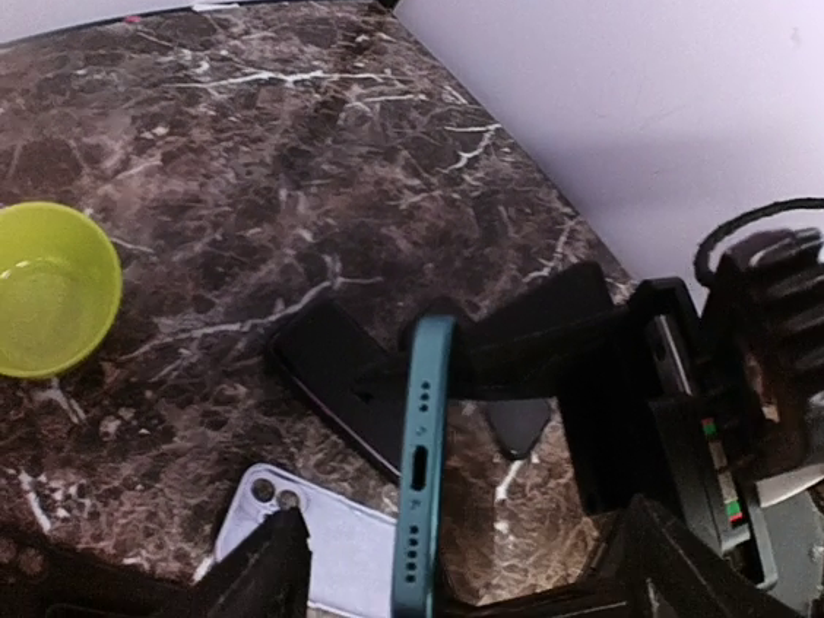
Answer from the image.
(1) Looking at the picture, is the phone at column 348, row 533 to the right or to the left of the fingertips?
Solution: Left
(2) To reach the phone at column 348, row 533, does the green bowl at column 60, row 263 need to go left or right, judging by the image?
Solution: Right
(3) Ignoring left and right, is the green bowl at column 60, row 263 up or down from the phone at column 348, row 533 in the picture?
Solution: Up
